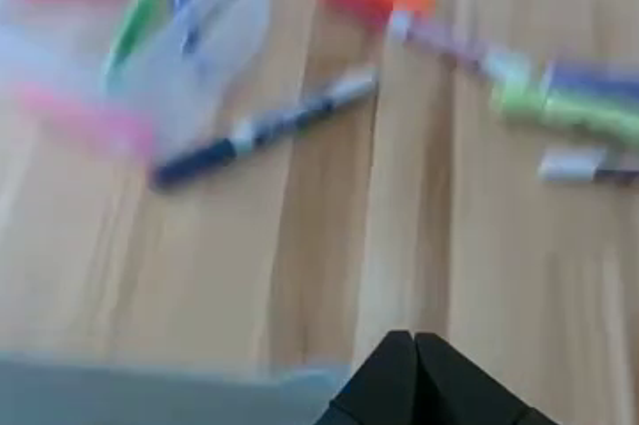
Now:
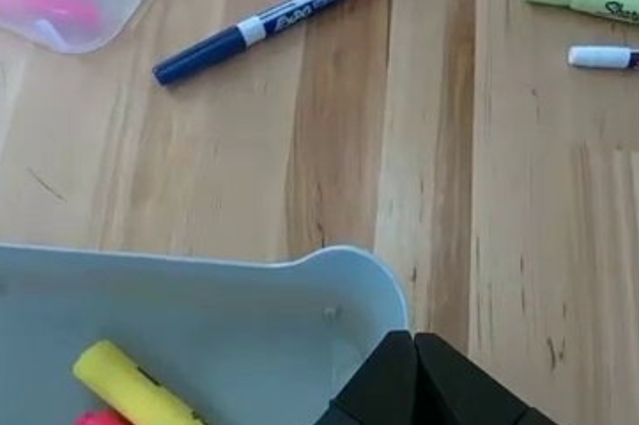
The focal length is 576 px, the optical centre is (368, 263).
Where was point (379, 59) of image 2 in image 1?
[363, 168]
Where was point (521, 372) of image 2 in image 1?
out of view
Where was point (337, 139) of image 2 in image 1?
[321, 244]
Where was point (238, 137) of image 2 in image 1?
[226, 241]
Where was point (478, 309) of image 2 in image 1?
hidden
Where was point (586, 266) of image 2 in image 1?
[560, 372]
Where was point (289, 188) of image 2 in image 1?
[273, 292]
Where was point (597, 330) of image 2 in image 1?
out of view
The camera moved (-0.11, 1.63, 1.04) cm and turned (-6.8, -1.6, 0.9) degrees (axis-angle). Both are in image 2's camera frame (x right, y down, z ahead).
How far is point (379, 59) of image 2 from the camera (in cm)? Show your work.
Match in image 1: (363, 168)
Lens distortion: small
Corrected for the turn = (363, 168) rotated by (6.8, 1.6, -0.9) degrees = (377, 96)
Parallax in y = 96 - 59 = 37 px
Pixels from centre = 96 - 263 = -167 px
Depth = (focal length * move down - pixels from centre * move ahead) / parallax = (576 * 1.63 - (-167) * 1.04) / 37 = (938.88 - (-173.68)) / 37 = 1112.56 / 37 = 30.1 cm
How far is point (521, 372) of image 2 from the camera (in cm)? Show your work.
Match in image 1: out of view, so can't triangulate
Depth ≈ 24.6 cm
